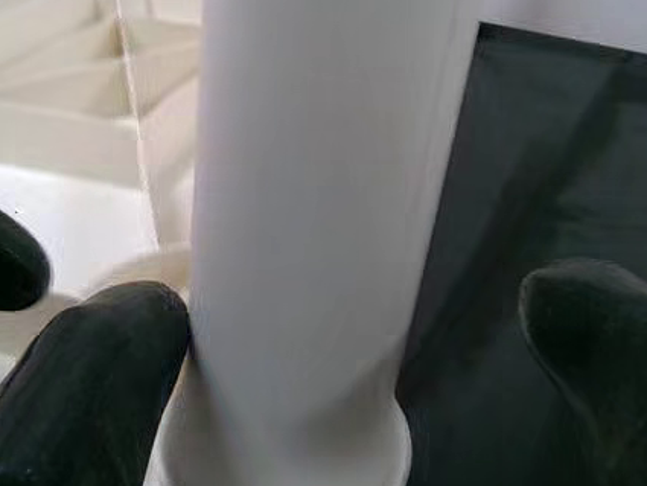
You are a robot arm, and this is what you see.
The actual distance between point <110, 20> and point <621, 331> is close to 0.502 metres.
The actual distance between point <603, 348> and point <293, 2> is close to 0.057 metres.
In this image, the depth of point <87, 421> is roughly 0.062 metres.
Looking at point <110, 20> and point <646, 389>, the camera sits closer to point <646, 389>.
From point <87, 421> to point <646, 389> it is 0.062 metres.
